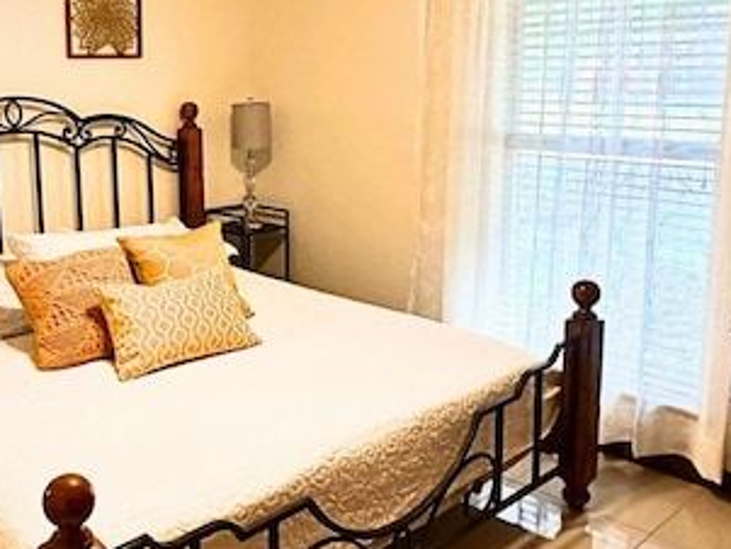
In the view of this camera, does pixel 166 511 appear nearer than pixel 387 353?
Yes

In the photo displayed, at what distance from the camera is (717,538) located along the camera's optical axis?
312cm

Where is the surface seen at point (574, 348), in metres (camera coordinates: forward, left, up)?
(2.99, -0.66, -0.25)

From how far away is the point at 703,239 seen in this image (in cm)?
331

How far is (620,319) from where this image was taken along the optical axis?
3.52 m

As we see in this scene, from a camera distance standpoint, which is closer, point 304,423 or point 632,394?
point 304,423

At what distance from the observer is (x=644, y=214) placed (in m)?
3.40

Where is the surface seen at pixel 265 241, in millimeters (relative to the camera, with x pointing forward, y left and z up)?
(4655, 532, 169)

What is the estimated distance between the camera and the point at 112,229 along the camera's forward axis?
3.92m

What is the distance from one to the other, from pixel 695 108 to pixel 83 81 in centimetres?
246

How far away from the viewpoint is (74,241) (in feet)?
11.1

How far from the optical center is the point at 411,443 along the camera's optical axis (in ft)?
7.98

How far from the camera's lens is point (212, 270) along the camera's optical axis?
3.11 meters

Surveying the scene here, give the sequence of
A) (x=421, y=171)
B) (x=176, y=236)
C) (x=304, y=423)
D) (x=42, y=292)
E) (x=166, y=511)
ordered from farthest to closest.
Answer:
(x=421, y=171) > (x=176, y=236) > (x=42, y=292) > (x=304, y=423) > (x=166, y=511)

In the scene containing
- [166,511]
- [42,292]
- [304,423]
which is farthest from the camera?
[42,292]

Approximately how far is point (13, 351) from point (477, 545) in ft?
5.49

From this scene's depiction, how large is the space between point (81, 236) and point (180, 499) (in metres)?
1.82

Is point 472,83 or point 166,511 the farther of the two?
point 472,83

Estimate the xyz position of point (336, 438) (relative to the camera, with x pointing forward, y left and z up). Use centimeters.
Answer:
(226, 8, -42)

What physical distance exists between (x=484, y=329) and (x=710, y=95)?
4.11 feet

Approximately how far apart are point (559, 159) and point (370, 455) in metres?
1.73

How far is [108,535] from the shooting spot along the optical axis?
1.76 metres

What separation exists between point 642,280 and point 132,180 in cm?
226
